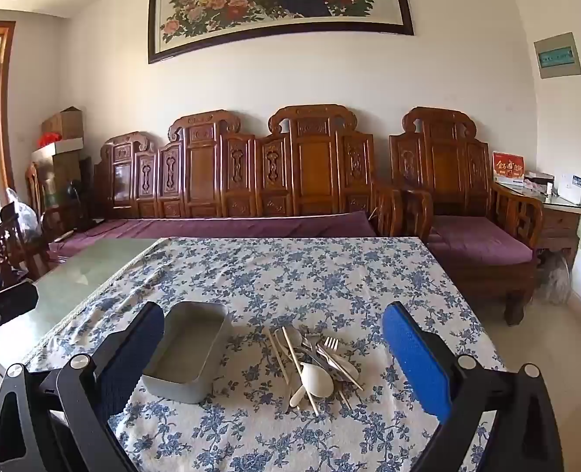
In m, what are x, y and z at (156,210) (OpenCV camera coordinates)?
(-0.929, -0.178, 1.692)

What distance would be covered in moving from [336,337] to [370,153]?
48.74 inches

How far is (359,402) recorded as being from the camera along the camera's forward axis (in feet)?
1.102

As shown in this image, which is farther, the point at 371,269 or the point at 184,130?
the point at 184,130

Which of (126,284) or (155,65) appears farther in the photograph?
(155,65)

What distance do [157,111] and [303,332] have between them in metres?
1.803

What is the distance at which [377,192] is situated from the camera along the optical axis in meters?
1.274

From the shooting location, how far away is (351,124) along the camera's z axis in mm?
1432

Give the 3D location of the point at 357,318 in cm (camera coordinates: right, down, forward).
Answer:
(14.0, 17.0, 52.6)

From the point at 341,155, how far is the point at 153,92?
1.391 meters

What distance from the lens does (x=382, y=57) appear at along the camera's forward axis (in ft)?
4.241

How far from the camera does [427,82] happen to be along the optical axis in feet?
4.264

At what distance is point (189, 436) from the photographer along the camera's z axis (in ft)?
0.918

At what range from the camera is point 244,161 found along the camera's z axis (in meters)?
1.565

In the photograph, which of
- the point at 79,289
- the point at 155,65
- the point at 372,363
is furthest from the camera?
the point at 155,65

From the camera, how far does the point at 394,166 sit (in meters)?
1.449

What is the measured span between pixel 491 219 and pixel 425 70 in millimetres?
993

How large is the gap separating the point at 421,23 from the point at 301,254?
65.30 inches

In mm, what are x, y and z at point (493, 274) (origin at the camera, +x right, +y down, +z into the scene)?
(874, 170, 902)

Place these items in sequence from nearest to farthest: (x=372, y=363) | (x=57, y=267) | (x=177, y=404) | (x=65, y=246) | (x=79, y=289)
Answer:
(x=177, y=404), (x=372, y=363), (x=79, y=289), (x=57, y=267), (x=65, y=246)

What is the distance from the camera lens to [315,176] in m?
1.517

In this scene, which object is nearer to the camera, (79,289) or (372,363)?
(372,363)

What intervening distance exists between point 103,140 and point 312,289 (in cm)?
210.8
